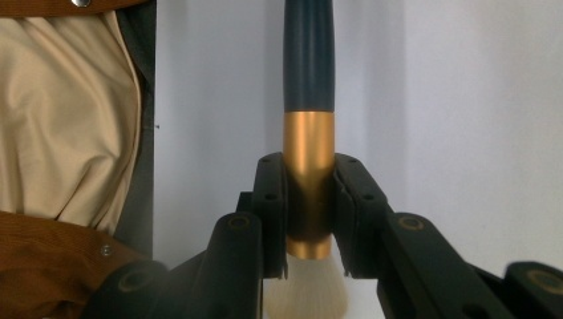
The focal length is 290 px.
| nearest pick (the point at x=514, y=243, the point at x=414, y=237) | the point at x=414, y=237 |
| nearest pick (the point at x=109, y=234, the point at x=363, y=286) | the point at x=363, y=286 |
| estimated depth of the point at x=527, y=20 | 14.1 centimetres |
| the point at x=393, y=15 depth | 14.9 centimetres |
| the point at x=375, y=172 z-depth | 15.4 centimetres |
